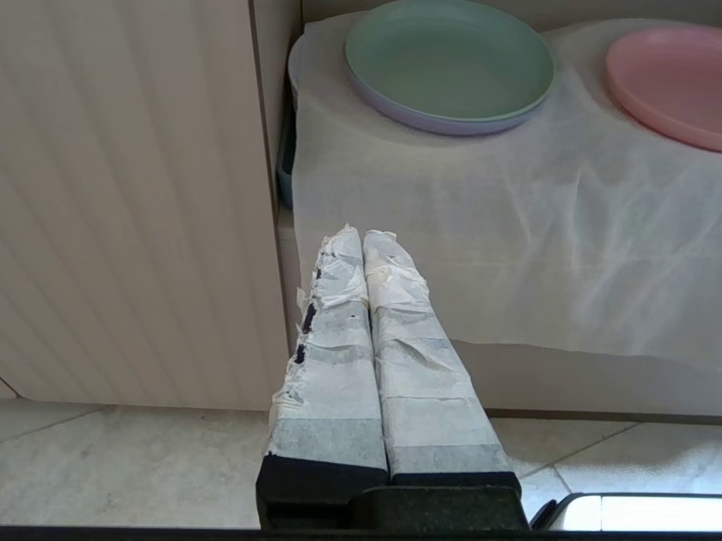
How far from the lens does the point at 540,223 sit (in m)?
0.421

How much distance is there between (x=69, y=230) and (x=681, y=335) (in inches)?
22.59

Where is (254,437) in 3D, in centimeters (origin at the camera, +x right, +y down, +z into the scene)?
(-15.7, 24.5, 69.8)

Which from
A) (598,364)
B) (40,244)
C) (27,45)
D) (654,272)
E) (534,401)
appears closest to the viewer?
(27,45)

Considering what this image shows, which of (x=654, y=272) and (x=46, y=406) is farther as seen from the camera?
(x=46, y=406)

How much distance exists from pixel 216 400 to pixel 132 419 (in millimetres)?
164

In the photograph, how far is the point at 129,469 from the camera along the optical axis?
0.655m

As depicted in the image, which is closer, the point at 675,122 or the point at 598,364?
the point at 675,122

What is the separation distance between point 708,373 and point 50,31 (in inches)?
29.14

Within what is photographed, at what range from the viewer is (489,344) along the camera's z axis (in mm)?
574

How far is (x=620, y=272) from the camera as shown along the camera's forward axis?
45.1 centimetres

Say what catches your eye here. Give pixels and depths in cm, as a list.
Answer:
- pink plate [703, 86]: 48.1 cm

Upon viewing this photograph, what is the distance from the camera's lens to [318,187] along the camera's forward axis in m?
0.400

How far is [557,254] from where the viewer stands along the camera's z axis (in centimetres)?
43.7

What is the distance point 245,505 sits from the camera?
643 millimetres

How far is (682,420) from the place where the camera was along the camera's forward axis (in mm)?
754

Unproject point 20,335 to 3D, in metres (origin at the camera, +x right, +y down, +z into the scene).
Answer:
(-0.382, 0.073, 0.512)

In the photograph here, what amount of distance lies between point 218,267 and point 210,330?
0.354 ft
